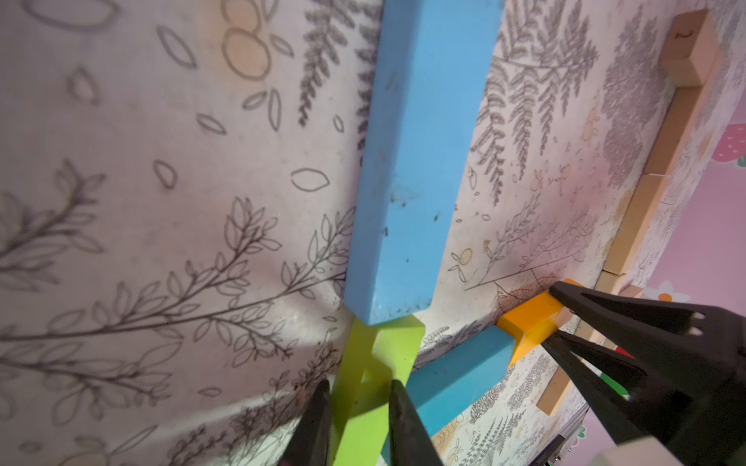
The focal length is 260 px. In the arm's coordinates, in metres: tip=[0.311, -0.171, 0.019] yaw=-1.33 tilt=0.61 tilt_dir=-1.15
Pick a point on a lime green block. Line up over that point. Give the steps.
Lime green block: at (379, 350)
Where the gripper would land: (363, 389)
Offset right in the image ≈ 0.001 m
Offset up in the image ≈ 0.020 m
Image right, in the arm's axes = (cos(yaw), sin(yaw)) = (cos(-1.33), sin(-1.33)) = (0.238, -0.971)
Image up, in the arm's axes = (-sin(yaw), cos(yaw)) = (0.971, 0.238)
Move = offset right × image right + offset up × image up = 0.001 × (0.238, -0.971) + 0.020 × (0.971, 0.238) = (0.020, 0.004) m
Goal = tip + move = (0.311, -0.171) + (0.020, 0.004) = (0.331, -0.167) m
Length of the move = √(0.020² + 0.004²) = 0.02040 m
Lined up to begin with (within 0.02 m)? 0.02040 ≥ 0.02, so no
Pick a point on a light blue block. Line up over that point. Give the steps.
Light blue block: at (420, 161)
Where the gripper would land: (363, 389)
Offset right in the image ≈ 0.011 m
Offset up in the image ≈ 0.075 m
Image right, in the arm's axes = (cos(yaw), sin(yaw)) = (cos(-1.33), sin(-1.33)) = (0.238, -0.971)
Image up, in the arm's axes = (-sin(yaw), cos(yaw)) = (0.971, 0.238)
Move = offset right × image right + offset up × image up = 0.011 × (0.238, -0.971) + 0.075 × (0.971, 0.238) = (0.075, 0.007) m
Goal = tip + move = (0.311, -0.171) + (0.075, 0.007) = (0.386, -0.164) m
Length of the move = √(0.075² + 0.007²) = 0.075 m
Lined up to begin with (within 0.02 m)? 0.075 ≥ 0.02, so no
